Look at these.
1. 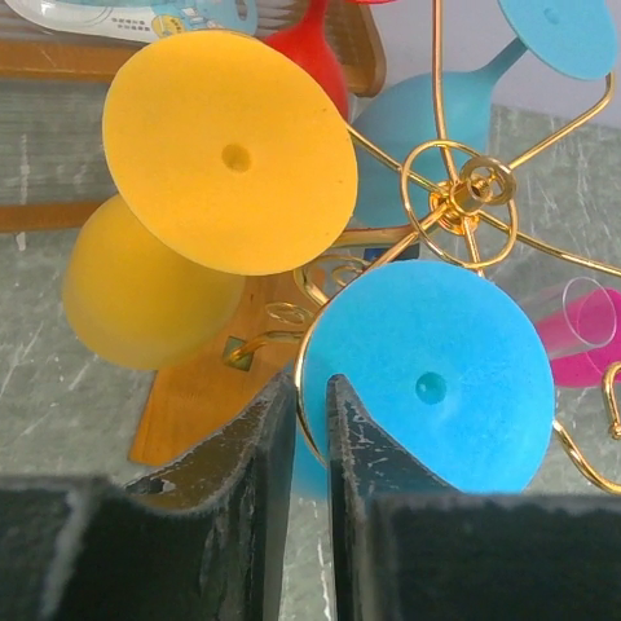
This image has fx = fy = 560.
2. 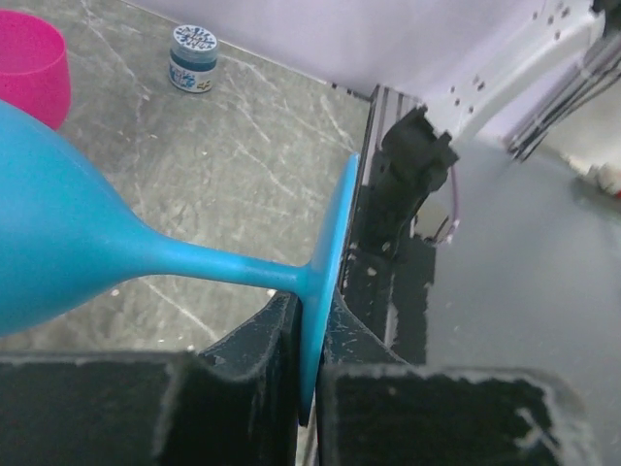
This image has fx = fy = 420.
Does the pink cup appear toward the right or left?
left
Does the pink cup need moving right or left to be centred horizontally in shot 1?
left
